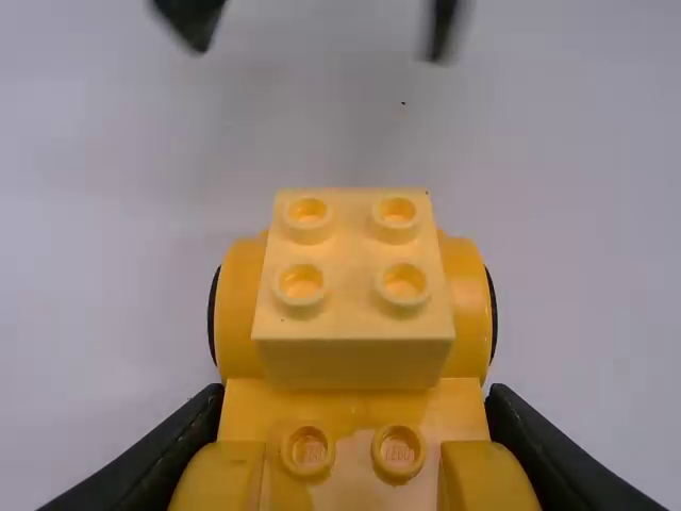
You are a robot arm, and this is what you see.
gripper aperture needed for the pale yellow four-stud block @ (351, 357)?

0.032 m

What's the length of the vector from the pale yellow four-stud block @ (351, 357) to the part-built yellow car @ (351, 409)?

0.016 m

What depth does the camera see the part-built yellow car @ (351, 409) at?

0.079 m

